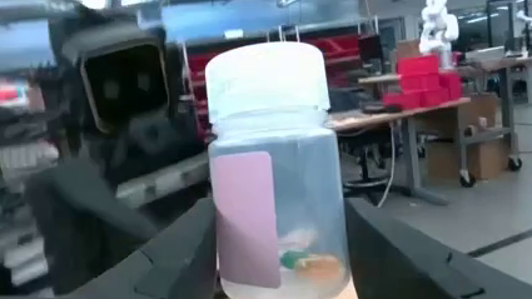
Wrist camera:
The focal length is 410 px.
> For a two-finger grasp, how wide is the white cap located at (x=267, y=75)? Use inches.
0.6 inches.
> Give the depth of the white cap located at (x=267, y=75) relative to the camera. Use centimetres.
9.9 centimetres.
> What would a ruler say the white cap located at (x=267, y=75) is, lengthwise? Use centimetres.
3.1 centimetres.
